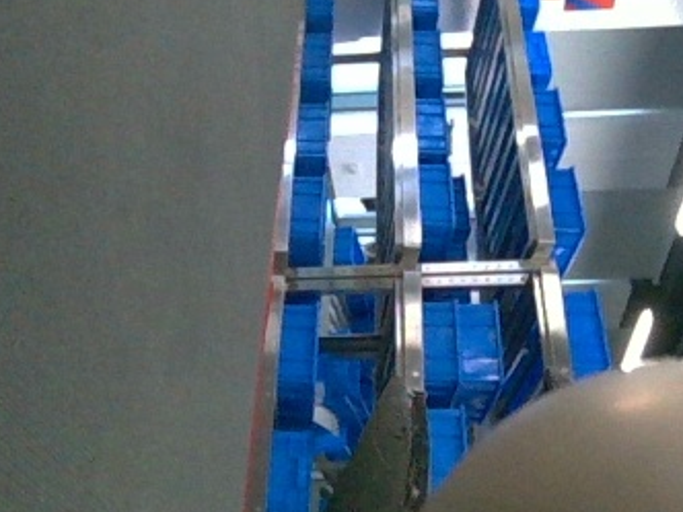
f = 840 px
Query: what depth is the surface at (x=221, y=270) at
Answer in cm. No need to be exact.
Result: It's about 65 centimetres away.
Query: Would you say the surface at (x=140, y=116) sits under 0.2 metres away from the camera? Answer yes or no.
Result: No
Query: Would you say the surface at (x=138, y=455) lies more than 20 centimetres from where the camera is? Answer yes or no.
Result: Yes
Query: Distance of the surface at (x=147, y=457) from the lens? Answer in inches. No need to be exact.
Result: The camera is 18 inches from the surface at (x=147, y=457).
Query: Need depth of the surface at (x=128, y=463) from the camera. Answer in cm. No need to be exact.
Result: It's about 44 centimetres away.
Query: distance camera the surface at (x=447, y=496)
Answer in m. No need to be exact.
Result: I'd say 0.09 metres.
